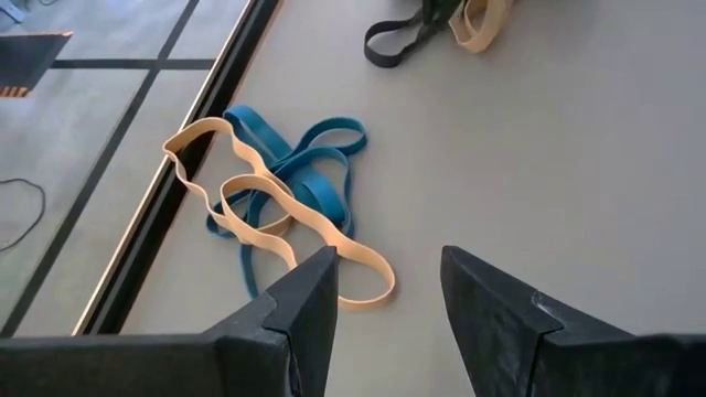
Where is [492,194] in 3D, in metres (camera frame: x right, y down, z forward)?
(0.103, -0.006, 0.269)

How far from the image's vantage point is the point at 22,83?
2090 mm

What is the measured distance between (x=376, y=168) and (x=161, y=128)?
5.486ft

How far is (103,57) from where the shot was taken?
2022 mm

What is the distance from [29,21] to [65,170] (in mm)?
1534

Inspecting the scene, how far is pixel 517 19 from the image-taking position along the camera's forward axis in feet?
1.113

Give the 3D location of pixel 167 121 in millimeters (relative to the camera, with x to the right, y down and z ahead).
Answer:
(-888, -378, 1665)

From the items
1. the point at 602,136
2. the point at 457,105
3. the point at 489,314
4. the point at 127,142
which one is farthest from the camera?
the point at 127,142

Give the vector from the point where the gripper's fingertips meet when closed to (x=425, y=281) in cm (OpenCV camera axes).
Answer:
(3.8, 3.7, 14.3)

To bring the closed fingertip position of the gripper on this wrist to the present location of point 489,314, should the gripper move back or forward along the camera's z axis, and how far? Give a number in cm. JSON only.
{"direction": "back", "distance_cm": 3.5}

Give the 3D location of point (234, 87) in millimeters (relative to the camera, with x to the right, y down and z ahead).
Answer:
(-130, -123, 380)

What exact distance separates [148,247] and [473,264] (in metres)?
0.299

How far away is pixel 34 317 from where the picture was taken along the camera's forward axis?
4.502 ft

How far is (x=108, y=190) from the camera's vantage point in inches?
61.73

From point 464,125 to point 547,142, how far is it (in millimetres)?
65

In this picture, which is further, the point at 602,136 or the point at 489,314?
the point at 602,136

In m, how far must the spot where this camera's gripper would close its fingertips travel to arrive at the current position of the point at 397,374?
0.153

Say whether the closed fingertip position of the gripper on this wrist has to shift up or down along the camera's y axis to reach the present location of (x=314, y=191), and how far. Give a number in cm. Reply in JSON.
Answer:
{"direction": "up", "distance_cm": 2.8}

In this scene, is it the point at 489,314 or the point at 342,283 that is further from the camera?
the point at 342,283

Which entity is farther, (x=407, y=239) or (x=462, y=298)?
(x=407, y=239)

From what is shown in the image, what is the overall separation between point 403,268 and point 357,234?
4.5 cm

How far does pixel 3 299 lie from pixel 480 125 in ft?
6.477

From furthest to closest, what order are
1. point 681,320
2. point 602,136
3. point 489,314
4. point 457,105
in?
point 457,105 > point 602,136 > point 681,320 > point 489,314

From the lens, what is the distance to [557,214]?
25.2 centimetres

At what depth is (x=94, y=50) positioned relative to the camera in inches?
81.78

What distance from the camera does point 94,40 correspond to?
6.972ft

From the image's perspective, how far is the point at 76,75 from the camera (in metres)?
2.006
